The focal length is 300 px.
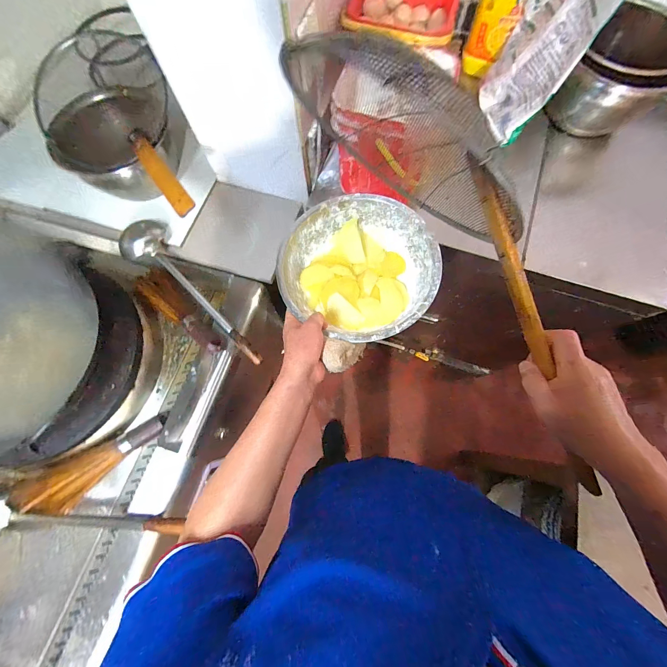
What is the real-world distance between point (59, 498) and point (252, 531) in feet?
1.887

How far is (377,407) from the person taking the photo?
1.585 meters

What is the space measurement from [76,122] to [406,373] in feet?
4.872

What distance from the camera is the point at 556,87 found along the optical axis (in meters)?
0.604

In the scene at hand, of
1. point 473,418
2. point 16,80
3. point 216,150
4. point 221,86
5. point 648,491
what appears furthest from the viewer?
point 473,418

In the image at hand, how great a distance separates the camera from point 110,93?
0.717 meters

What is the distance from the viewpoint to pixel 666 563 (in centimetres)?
29.7

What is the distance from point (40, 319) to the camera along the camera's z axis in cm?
68.8

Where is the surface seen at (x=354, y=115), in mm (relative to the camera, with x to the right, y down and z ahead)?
(37, -381, 528)

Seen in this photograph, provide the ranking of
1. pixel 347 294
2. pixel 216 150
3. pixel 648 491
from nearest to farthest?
pixel 648 491, pixel 347 294, pixel 216 150

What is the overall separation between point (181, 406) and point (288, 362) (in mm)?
393

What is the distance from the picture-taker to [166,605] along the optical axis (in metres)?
0.267

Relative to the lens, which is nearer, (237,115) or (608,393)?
(608,393)

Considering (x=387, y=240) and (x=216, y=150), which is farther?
(x=216, y=150)

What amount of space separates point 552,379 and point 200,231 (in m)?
0.799

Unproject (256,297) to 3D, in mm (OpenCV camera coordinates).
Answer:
(-196, -91, 765)

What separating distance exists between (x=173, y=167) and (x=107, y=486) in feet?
2.574

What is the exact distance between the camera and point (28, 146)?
2.782ft

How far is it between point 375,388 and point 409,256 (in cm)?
113.7

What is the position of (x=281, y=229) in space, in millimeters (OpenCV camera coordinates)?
(-134, -265, 771)

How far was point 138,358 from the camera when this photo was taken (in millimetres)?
697

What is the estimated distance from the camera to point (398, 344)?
4.522ft

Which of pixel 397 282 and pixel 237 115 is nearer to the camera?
pixel 397 282
